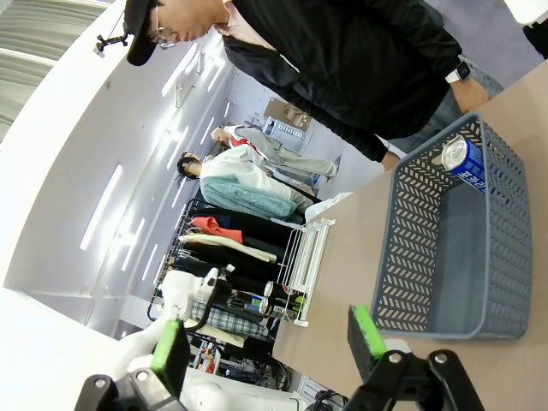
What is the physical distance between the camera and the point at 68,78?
1.706m

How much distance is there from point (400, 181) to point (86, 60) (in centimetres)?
230.4

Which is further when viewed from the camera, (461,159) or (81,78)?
(81,78)

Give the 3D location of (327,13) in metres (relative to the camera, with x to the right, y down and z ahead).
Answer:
(0.106, -0.396, 0.526)

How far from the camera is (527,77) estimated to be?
1.209 feet

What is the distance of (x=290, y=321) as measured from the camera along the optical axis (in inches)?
40.89

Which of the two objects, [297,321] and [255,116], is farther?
[255,116]

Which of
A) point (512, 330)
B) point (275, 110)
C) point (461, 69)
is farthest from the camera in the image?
point (275, 110)

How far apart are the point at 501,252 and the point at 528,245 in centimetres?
8.6

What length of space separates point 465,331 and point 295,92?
2.154 ft

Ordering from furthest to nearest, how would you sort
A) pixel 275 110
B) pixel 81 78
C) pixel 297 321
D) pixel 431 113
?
pixel 275 110 → pixel 81 78 → pixel 297 321 → pixel 431 113

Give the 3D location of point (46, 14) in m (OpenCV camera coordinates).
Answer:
(-1.918, -1.654, 1.693)

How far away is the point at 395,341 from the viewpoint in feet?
1.724

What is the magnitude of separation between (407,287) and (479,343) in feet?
0.525

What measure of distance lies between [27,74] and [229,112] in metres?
3.794

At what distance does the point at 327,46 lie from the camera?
573 millimetres

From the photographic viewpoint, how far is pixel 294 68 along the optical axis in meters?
0.655

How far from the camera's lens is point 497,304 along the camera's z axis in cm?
27.1

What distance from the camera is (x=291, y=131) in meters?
4.829

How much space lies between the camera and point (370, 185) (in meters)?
0.830

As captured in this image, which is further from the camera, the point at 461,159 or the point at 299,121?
the point at 299,121

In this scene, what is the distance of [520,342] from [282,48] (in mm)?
682

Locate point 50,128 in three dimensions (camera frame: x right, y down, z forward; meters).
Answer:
(-1.476, -0.544, 1.610)
